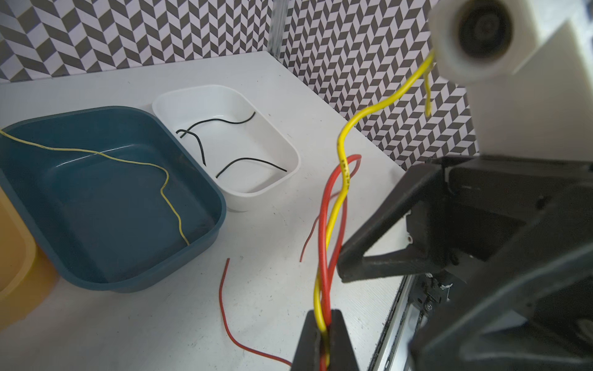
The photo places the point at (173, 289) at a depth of 28.6 centimeters.
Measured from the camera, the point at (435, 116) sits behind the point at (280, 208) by 16.2 centimeters.
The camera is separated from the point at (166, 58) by 53.3 centimeters.
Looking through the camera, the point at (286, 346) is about 29.5 centimeters away.
